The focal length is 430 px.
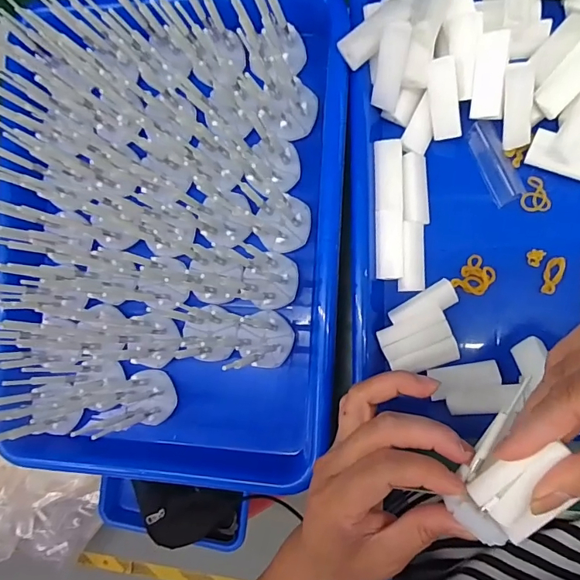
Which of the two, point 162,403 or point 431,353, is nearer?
point 431,353

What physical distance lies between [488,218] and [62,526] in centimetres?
114.1

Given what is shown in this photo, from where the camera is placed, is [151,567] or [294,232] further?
[151,567]

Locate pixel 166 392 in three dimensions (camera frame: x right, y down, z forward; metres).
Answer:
(-0.086, 0.075, 0.314)

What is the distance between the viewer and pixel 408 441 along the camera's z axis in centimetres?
20.1

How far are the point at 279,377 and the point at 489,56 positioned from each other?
0.242 metres

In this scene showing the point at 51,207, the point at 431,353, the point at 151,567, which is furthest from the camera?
the point at 151,567

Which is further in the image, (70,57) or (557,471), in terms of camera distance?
(70,57)

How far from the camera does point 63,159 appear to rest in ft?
1.105

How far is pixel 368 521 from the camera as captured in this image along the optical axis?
0.207 m

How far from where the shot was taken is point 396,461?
0.614 ft

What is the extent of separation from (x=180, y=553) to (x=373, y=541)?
1167 millimetres

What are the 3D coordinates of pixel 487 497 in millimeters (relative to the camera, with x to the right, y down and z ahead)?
(91, 95, 180)

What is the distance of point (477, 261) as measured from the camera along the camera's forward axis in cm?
28.3

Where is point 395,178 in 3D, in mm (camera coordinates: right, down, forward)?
(72, -72, 289)

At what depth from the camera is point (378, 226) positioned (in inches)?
11.39

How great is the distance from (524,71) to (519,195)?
7.1cm

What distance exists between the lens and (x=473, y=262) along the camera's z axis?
0.932 ft

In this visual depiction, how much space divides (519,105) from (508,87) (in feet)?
0.042

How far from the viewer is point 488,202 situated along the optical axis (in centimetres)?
28.9

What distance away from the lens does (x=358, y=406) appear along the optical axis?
22.8 centimetres

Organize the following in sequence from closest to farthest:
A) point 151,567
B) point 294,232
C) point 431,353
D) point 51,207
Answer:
point 431,353 < point 294,232 < point 51,207 < point 151,567

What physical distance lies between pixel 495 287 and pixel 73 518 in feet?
3.642
